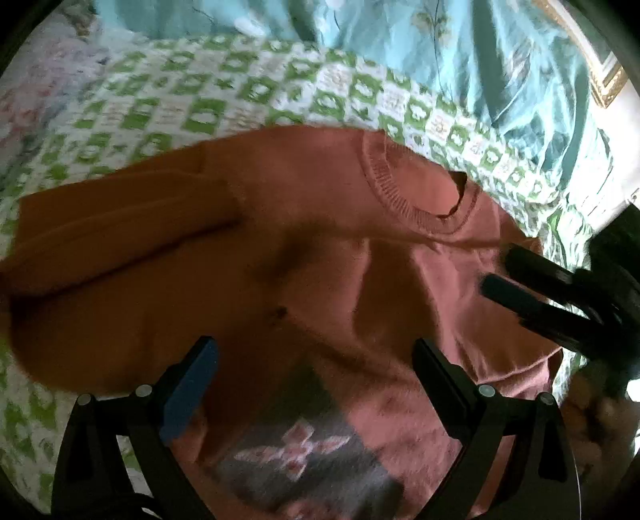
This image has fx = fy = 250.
Input: The spot at pixel [285, 197] is how far from the spot at pixel [495, 334]?
A: 0.260m
B: 0.138m
Output: A
Input: The spot at pixel [499, 320] is how far from the spot at pixel [349, 222]?
A: 0.436m
B: 0.305m
C: 0.213m
D: 0.623m
Output: C
Input: The spot at pixel [301, 214] is how far from the spot at pixel [259, 124]?
A: 0.108m
B: 0.057m
Output: A
